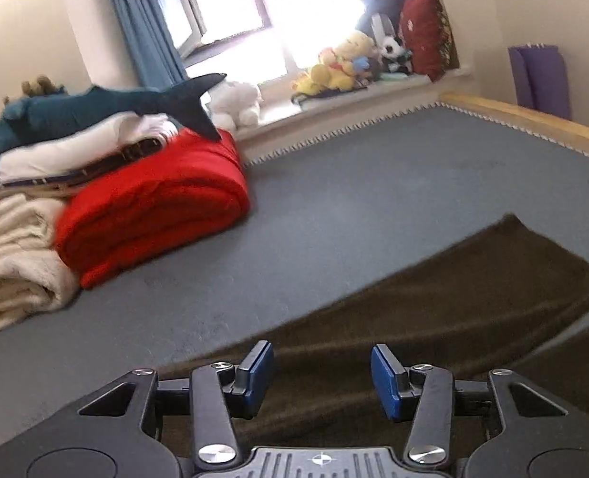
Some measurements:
How far is the red blanket near column 155, row 214 from me, looking through this camera? Report lengths in centimetres.
=> 93.3 centimetres
Depth reading at the spot at pixel column 120, row 236? Report lengths in centimetres.
=> 96.2 centimetres
Estimate the distance that separates the red blanket near column 155, row 214 and the spot at pixel column 120, row 236. Report lengths in centimetres.
=> 14.1 centimetres
Let me know the depth of the spot at pixel column 286, row 395. Report lengths in centimetres.
=> 40.4 centimetres
Can you tell how far the spot at pixel column 571, row 60 is from the camera? Report lengths in centimetres.
=> 86.8 centimetres
i need the depth for the spot at pixel column 50, row 277
Report lengths in centimetres.
=> 95.6 centimetres
Would you say the spot at pixel column 252, row 186 lies more than 70 centimetres from where the camera is?
=> yes
Using depth, how far is the spot at pixel column 229, row 128 from the spot at pixel column 50, row 277? Report lengths in centimetres.
=> 90.1 centimetres
